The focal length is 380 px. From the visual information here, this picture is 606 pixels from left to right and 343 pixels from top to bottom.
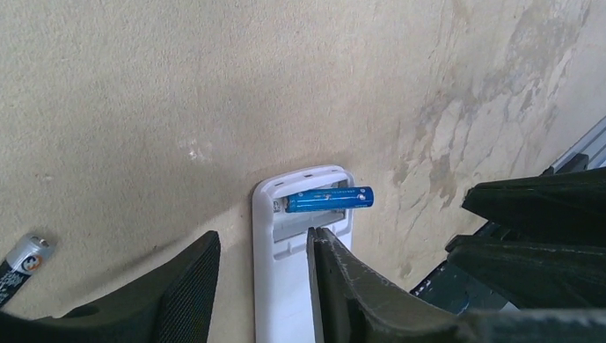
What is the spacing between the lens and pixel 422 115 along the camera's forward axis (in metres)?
0.239

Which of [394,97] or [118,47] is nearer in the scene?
[118,47]

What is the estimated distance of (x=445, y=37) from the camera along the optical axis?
233 millimetres

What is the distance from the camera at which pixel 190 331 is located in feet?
0.305

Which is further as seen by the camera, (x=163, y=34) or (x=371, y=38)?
(x=371, y=38)

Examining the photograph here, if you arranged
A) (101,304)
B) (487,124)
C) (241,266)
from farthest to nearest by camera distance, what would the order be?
(487,124), (241,266), (101,304)

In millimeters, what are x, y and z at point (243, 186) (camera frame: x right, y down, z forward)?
(-27, 7, 168)

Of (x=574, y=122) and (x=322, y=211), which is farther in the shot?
(x=574, y=122)

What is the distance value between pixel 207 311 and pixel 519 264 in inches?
4.35

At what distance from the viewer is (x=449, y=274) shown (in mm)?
318

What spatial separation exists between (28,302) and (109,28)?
9.7cm

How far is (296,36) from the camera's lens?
165 millimetres

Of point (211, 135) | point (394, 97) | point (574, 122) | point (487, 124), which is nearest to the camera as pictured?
point (211, 135)

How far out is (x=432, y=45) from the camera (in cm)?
22.7

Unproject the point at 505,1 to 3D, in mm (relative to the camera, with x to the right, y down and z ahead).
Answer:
(140, -118, 264)

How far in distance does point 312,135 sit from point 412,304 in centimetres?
11.9

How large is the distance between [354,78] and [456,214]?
16.5cm

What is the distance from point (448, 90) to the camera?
249 mm

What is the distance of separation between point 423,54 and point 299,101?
94 millimetres

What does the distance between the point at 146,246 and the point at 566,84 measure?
0.410m

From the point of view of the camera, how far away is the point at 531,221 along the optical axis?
0.159 metres

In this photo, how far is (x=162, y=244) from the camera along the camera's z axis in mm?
151

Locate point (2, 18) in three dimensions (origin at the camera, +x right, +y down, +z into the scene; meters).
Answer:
(-0.085, -0.043, 0.102)
